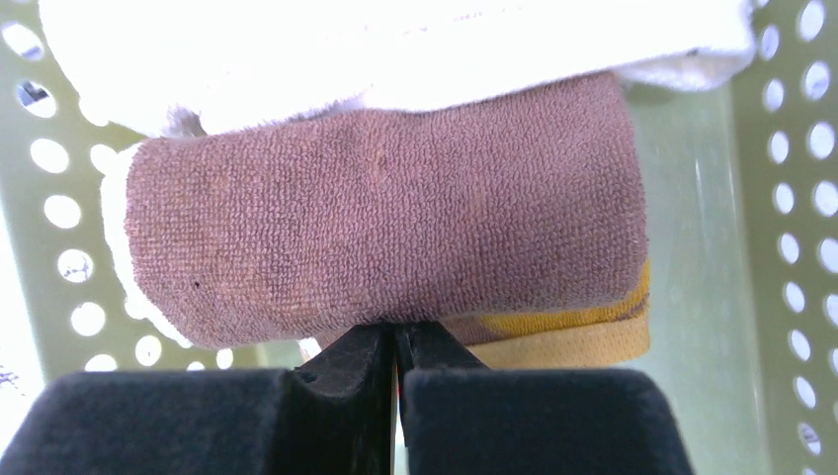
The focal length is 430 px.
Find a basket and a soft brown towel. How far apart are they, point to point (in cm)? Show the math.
Basket: pixel (737, 142), depth ~ 13.7 cm
Soft brown towel: pixel (365, 217), depth ~ 9.7 cm
Gap in the image plane ~ 11.8 cm
Depth gap = 13.7 - 9.7 = 4.0 cm
Distance = sqrt(gap in the image plane**2 + depth gap**2) = sqrt(11.8**2 + 4.0**2) = 12.5 cm
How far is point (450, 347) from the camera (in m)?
0.089
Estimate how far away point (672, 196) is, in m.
0.143
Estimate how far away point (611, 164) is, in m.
0.092
